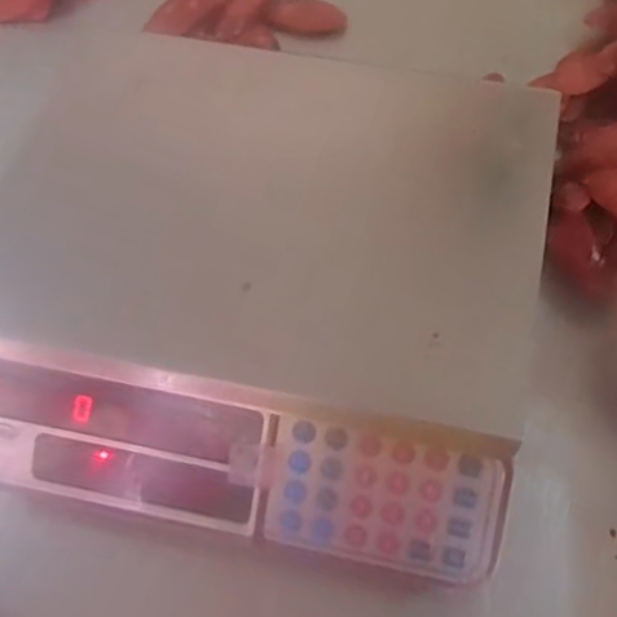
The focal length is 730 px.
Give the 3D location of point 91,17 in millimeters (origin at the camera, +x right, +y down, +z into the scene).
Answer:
(-210, -286, 714)

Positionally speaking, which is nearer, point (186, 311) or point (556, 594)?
point (556, 594)

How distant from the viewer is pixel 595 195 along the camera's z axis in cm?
50.9

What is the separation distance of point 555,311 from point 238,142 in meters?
0.269

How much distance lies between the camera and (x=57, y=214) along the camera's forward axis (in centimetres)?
50.8

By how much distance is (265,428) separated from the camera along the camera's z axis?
436mm

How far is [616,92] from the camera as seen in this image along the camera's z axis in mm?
586

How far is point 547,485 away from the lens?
1.599 ft

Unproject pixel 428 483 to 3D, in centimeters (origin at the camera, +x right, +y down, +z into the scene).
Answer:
(6.9, 9.7, 42.1)

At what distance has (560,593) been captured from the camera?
1.534 ft

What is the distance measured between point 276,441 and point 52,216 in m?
0.216

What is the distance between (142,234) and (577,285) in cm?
31.6

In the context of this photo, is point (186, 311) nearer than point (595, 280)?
No

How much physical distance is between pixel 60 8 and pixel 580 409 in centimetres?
61.5

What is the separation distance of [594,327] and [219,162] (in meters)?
0.303

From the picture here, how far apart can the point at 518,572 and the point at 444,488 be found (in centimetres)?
10.4

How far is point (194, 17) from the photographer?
667 millimetres

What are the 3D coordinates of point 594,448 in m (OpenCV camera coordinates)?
(0.193, 0.093, 0.486)

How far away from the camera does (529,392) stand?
0.502m

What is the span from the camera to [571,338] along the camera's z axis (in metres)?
0.500
